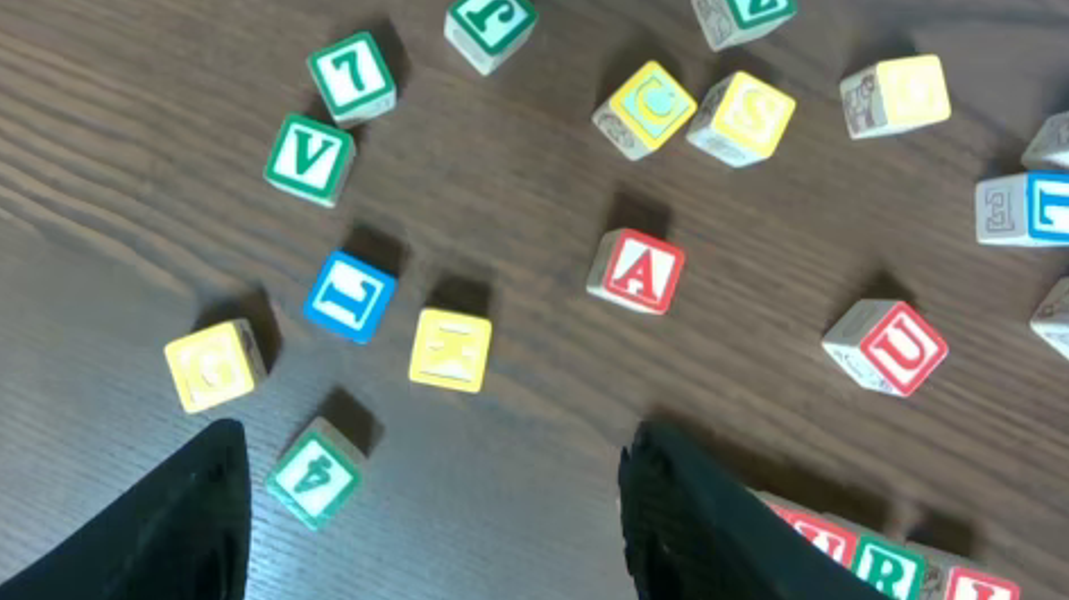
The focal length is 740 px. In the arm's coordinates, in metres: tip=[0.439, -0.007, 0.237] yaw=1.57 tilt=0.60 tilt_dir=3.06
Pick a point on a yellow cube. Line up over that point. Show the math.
Yellow cube: pixel (454, 336)
Spot straight below the gripper: (396, 349)
Error right in the picture ~ 0.024 m
Error up in the picture ~ 0.008 m
Picture right, in the arm's axes = (cos(yaw), sin(yaw)) = (cos(1.57), sin(1.57)) = (0.001, 1.000)
Picture up, in the arm's axes = (-sin(yaw), cos(yaw)) = (-1.000, 0.001)
Move = error right * picture right + error up * picture up = 0.024 * (0.001, 1.000) + 0.008 * (-1.000, 0.001) = (-0.008, 0.024) m
Target = tip + move = (0.439, -0.007) + (-0.008, 0.024) = (0.431, 0.017) m
Length of the move = sqrt((-0.008)**2 + 0.024**2) = 0.025 m
Lined up before the move (within 0.02 m)? 0.025 >= 0.02, so no
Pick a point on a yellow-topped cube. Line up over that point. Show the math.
Yellow-topped cube: pixel (746, 114)
Spot straight below the gripper: (396, 349)
Error right in the picture ~ 0.151 m
Error up in the picture ~ 0.104 m
Picture right, in the arm's axes = (cos(yaw), sin(yaw)) = (cos(1.57), sin(1.57)) = (0.001, 1.000)
Picture up, in the arm's axes = (-sin(yaw), cos(yaw)) = (-1.000, 0.001)
Move = error right * picture right + error up * picture up = 0.151 * (0.001, 1.000) + 0.104 * (-1.000, 0.001) = (-0.104, 0.151) m
Target = tip + move = (0.439, -0.007) + (-0.104, 0.151) = (0.335, 0.144) m
Length of the move = sqrt((-0.104)**2 + 0.151**2) = 0.183 m
Lined up before the move (within 0.02 m)? 0.183 >= 0.02, so no
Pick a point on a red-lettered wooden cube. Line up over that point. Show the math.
Red-lettered wooden cube: pixel (886, 347)
Spot straight below the gripper: (396, 349)
Error right in the picture ~ 0.210 m
Error up in the picture ~ 0.004 m
Picture right, in the arm's axes = (cos(yaw), sin(yaw)) = (cos(1.57), sin(1.57)) = (0.001, 1.000)
Picture up, in the arm's axes = (-sin(yaw), cos(yaw)) = (-1.000, 0.001)
Move = error right * picture right + error up * picture up = 0.210 * (0.001, 1.000) + 0.004 * (-1.000, 0.001) = (-0.004, 0.210) m
Target = tip + move = (0.439, -0.007) + (-0.004, 0.210) = (0.435, 0.203) m
Length of the move = sqrt((-0.004)**2 + 0.210**2) = 0.210 m
Lined up before the move (within 0.02 m)? 0.210 >= 0.02, so no
